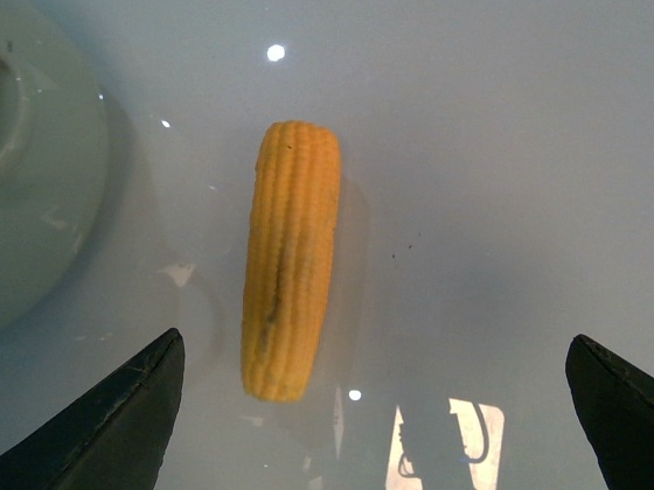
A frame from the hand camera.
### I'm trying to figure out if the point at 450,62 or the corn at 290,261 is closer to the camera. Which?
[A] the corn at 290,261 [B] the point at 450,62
[A]

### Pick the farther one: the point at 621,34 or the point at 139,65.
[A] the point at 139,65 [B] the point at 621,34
[A]

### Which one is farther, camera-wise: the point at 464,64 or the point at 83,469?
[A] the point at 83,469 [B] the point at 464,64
[B]

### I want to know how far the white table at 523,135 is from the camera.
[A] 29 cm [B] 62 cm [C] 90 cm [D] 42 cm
[A]

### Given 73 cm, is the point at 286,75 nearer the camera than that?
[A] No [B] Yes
[B]

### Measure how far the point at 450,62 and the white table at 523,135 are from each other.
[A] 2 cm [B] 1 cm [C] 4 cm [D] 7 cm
[D]

